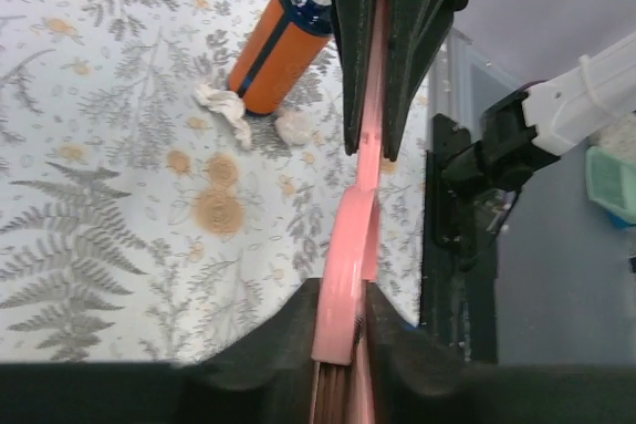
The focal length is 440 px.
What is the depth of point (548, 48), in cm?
72.2
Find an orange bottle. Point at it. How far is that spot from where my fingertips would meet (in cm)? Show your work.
Where the fingertips would meet: at (341, 290), depth ≈ 14.9 cm
Orange bottle: at (271, 51), depth ≈ 36.0 cm
Forward = object depth - fingertip depth = 36.0 - 14.9 = 21.1 cm
Right of the fingertips ≈ -6.0 cm
Down from the fingertips ≈ -17.3 cm
Straight-line distance = sqrt(forward^2 + right^2 + down^2) = sqrt(21.1^2 + (-6.0)^2 + (-17.3)^2) = 27.9 cm
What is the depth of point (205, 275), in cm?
36.2
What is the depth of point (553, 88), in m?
0.420
